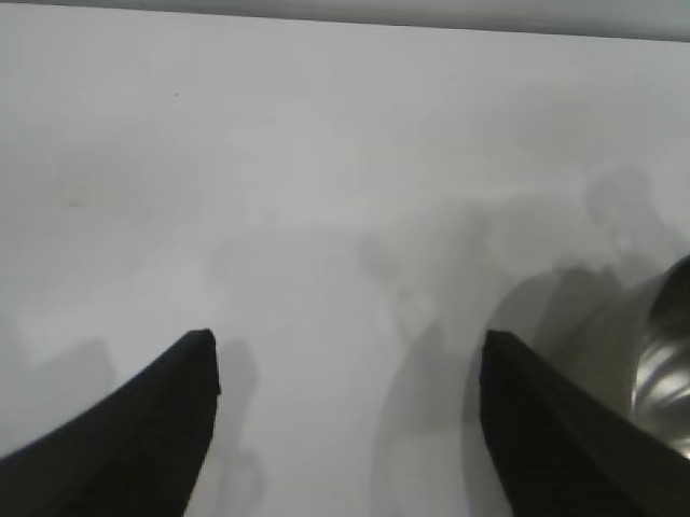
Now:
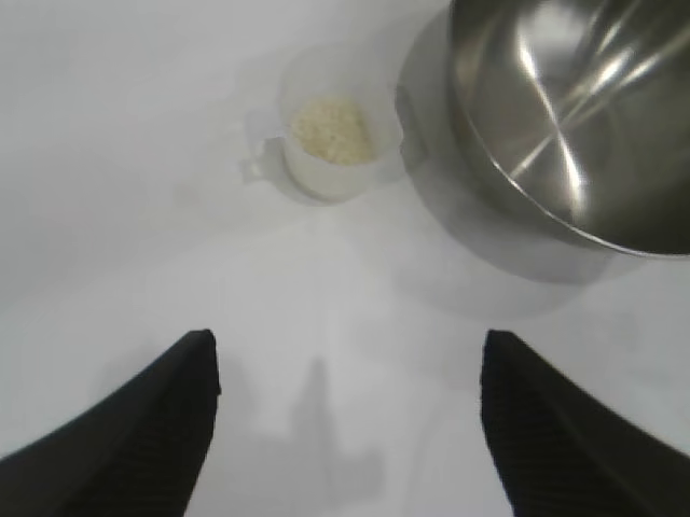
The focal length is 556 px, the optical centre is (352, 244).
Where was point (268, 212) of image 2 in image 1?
out of view
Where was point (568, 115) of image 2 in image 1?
out of view
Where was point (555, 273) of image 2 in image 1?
out of view
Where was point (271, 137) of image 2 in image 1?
out of view
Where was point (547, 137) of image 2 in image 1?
out of view
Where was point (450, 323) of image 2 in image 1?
out of view
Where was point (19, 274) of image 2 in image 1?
out of view
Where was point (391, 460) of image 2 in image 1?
out of view
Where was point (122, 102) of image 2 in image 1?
out of view
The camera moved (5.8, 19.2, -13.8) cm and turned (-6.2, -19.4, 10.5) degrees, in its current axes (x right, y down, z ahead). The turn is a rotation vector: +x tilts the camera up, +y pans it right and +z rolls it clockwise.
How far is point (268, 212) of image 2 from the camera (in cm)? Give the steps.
Same point in image 1: out of view, so can't triangulate
Depth ~ 34.6 cm
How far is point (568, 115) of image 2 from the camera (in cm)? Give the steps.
Same point in image 1: out of view, so can't triangulate
Depth ~ 39.2 cm
